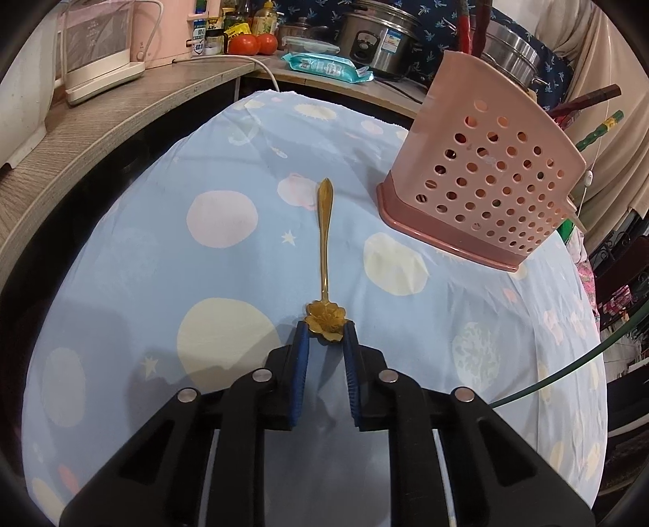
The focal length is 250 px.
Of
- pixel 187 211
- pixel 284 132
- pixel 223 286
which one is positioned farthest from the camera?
pixel 284 132

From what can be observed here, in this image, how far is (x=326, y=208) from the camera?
0.17 m

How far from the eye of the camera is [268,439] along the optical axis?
0.09 m

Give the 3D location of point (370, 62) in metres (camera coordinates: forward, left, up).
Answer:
(0.542, -0.130, 0.581)

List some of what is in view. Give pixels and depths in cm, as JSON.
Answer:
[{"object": "pink utensil basket", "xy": [487, 195], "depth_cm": 15.3}, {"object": "blue spotted tablecloth", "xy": [227, 284], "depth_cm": 12.7}]

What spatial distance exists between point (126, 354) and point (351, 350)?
0.366 ft

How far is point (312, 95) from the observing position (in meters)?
0.42

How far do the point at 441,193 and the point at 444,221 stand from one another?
2.6 centimetres

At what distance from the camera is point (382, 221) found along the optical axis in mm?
191

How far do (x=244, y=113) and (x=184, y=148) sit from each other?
0.10 metres

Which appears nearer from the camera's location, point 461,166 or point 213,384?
point 213,384

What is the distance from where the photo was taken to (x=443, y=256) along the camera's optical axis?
0.610 feet

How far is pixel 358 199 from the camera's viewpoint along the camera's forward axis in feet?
0.65

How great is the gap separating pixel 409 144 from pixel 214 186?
15.2 cm

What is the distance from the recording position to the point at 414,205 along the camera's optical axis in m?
0.18

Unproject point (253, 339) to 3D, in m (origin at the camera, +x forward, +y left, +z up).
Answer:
(0.116, 0.035, -0.038)

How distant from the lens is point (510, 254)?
0.20 metres

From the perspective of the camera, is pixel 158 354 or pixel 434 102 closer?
pixel 158 354
